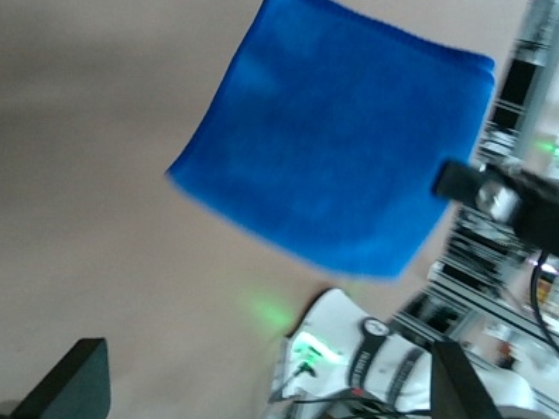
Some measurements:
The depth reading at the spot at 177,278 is 66.5 centimetres.
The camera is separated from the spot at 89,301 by 57.0 centimetres.
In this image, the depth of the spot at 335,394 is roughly 103.5 centimetres.
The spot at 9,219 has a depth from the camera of 45.8 centimetres.
